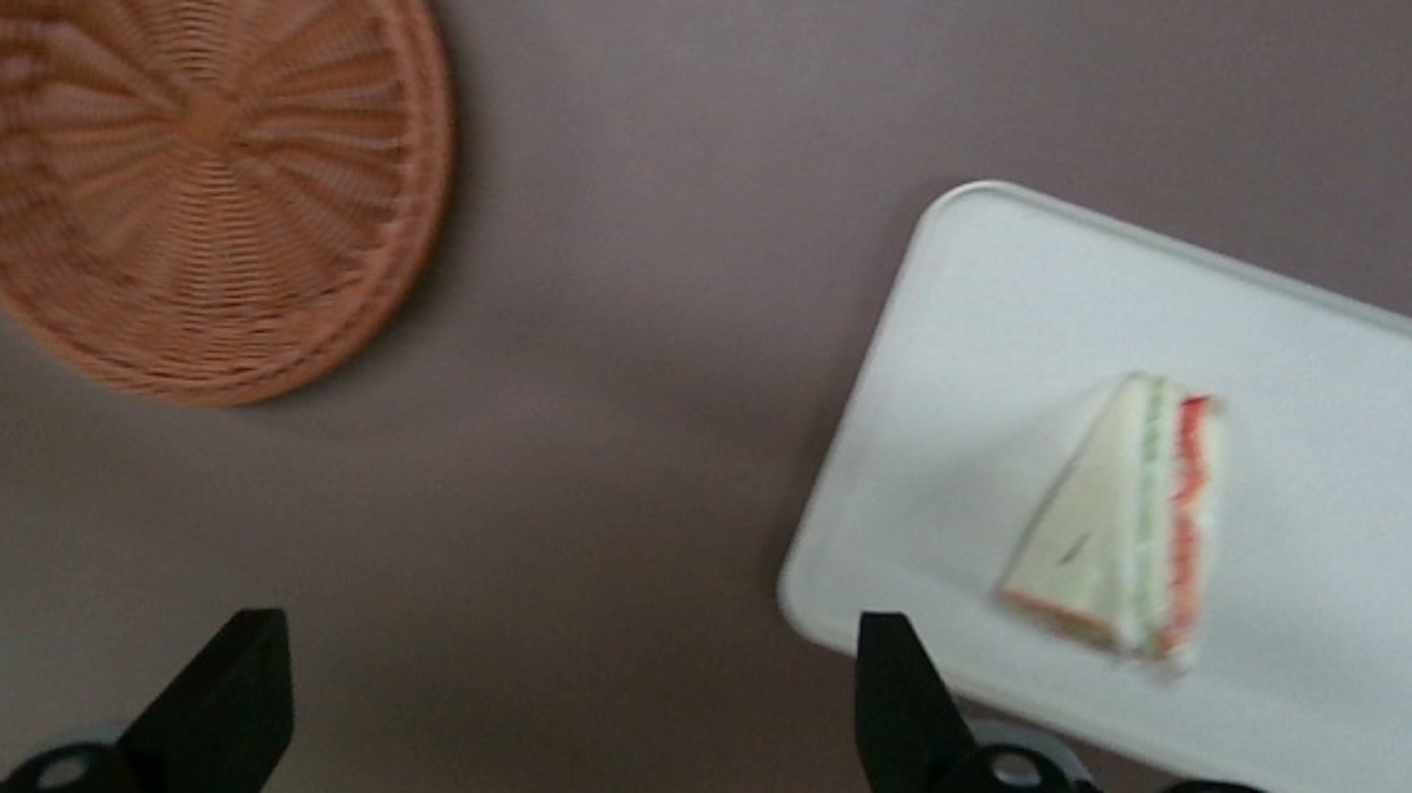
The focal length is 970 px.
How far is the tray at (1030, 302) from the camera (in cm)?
52.1
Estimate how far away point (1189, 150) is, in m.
0.476
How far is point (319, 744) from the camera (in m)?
0.593
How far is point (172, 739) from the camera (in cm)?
11.2
